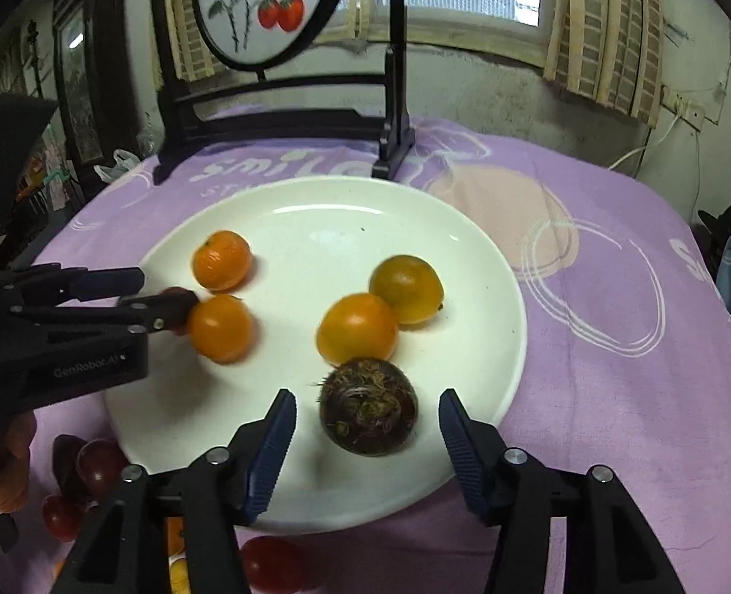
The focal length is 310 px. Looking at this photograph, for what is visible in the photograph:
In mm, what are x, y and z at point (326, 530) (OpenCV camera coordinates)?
(-14, 81, 86)

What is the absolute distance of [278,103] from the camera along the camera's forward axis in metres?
0.928

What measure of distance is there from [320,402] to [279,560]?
72 millimetres

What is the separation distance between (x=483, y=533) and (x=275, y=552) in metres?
0.092

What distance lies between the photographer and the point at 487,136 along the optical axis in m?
0.377

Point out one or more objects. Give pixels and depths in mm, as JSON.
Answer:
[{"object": "orange fruit", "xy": [221, 328], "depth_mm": 152}, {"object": "black wooden stand", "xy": [275, 112], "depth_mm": 344}, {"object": "dark brown hairy round fruit", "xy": [369, 407], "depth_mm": 123}, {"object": "white plate", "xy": [316, 214], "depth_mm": 253}]

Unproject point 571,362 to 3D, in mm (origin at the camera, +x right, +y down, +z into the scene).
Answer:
(127, 38, 159)

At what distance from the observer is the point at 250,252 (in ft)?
0.669

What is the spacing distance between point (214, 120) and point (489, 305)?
44.3 cm

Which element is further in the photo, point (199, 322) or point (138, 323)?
point (199, 322)

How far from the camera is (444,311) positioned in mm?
186

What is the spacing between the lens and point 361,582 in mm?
94

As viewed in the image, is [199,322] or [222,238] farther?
[222,238]

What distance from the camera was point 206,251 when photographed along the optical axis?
187 mm

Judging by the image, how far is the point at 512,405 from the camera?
0.487 ft

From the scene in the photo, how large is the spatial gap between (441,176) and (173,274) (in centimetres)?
26.7

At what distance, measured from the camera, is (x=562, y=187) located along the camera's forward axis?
0.287 metres

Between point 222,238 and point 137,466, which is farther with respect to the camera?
point 222,238
